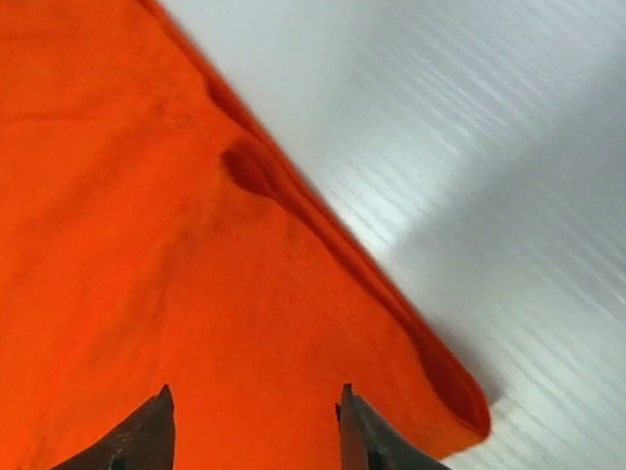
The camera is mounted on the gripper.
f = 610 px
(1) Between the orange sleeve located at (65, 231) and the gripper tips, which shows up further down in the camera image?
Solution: the gripper tips
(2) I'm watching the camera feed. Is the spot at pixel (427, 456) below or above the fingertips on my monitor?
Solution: below
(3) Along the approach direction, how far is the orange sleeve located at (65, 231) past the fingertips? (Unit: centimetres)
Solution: 11.6 centimetres
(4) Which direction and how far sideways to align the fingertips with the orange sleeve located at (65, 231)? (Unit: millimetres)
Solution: 85 millimetres left
